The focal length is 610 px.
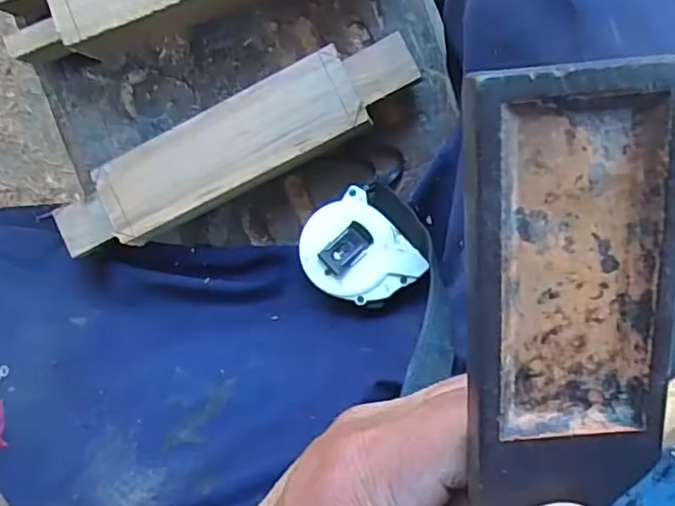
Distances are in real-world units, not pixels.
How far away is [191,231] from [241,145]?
0.258 ft

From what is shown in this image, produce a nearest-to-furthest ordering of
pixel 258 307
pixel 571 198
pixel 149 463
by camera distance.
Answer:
1. pixel 571 198
2. pixel 149 463
3. pixel 258 307

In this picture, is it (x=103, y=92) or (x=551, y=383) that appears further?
(x=103, y=92)

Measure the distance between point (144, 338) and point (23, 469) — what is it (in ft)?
0.34

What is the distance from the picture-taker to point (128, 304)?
0.40m

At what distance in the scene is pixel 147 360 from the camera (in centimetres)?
37.0

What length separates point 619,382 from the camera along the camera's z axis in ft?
0.44

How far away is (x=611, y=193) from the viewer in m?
0.12

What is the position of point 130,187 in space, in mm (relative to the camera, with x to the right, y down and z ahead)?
(-129, -41, 381)

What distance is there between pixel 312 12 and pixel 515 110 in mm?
311

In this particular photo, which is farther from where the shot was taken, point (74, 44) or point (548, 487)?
point (74, 44)

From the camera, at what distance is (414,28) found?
0.39m

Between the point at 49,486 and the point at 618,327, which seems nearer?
the point at 618,327

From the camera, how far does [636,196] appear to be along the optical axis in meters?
0.12

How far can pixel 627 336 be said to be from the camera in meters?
0.13

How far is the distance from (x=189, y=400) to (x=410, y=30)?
0.26m

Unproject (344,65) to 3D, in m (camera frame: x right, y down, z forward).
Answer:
(0.004, -0.112, 0.365)

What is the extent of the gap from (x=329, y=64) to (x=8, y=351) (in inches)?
10.71

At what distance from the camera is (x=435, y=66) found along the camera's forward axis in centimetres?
38.7

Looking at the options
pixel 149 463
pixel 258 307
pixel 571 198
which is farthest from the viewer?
pixel 258 307

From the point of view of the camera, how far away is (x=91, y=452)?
34.9 centimetres

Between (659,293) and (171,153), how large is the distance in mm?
311

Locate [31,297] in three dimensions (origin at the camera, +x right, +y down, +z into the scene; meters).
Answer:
(-0.208, 0.030, 0.418)
